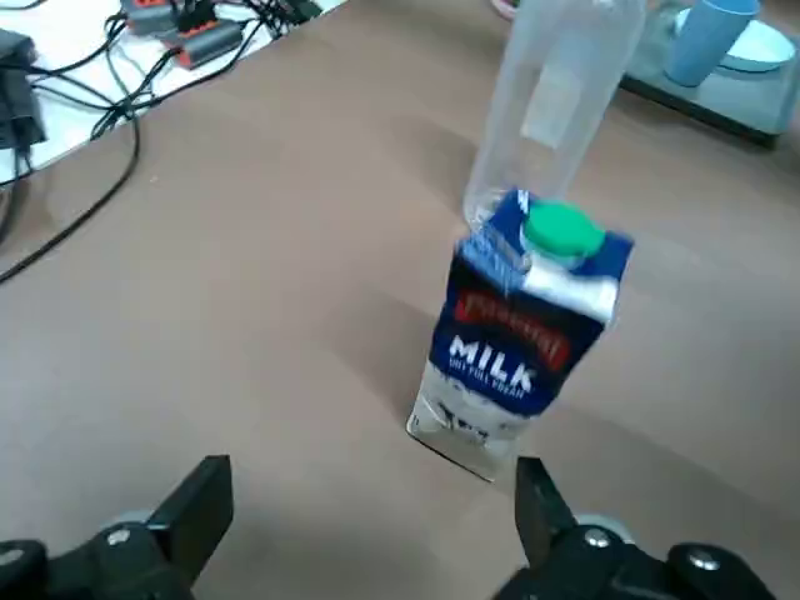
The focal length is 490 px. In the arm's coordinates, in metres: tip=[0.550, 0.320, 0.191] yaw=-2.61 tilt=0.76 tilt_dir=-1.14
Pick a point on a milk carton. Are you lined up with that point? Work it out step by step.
Milk carton: at (500, 344)
Spot straight below the gripper: (364, 558)
Error right in the picture ~ 0.058 m
Error up in the picture ~ 0.070 m
Picture right, in the arm's axes = (cos(yaw), sin(yaw)) = (cos(-2.61), sin(-2.61)) = (-0.862, -0.507)
Picture up, in the arm's axes = (-sin(yaw), cos(yaw)) = (0.507, -0.862)
Move = error right * picture right + error up * picture up = 0.058 * (-0.862, -0.507) + 0.070 * (0.507, -0.862) = (-0.015, -0.090) m
Target = tip + move = (0.550, 0.320) + (-0.015, -0.090) = (0.535, 0.230) m
Distance to move = sqrt((-0.015)**2 + (-0.090)**2) = 0.091 m
Lined up (within 0.02 m)? 0.091 >= 0.02, so no
